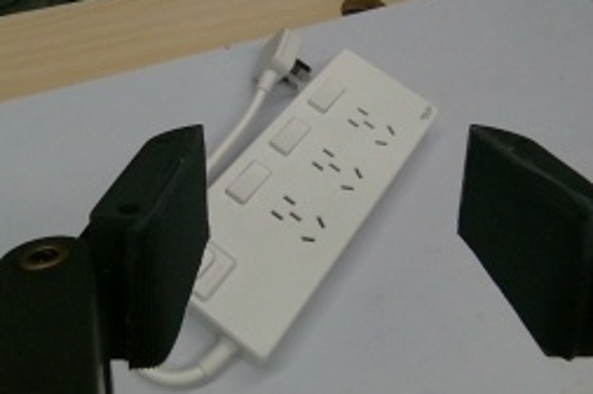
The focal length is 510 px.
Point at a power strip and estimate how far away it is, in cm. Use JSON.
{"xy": [315, 181], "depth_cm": 31.8}
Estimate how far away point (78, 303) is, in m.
0.063
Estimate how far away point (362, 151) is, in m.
0.335
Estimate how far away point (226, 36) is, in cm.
42.6
